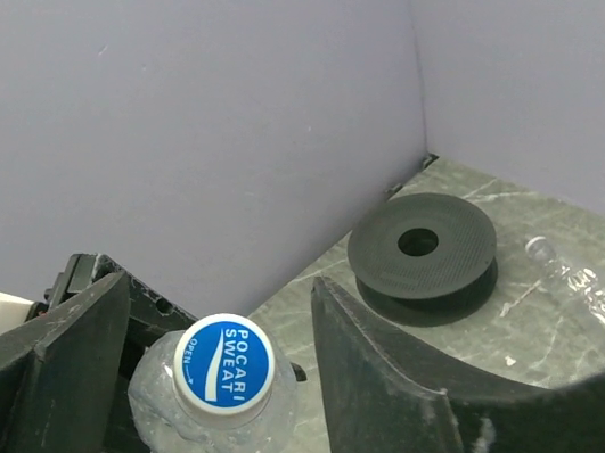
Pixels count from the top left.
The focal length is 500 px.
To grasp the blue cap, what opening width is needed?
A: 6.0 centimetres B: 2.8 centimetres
B: 2.8 centimetres
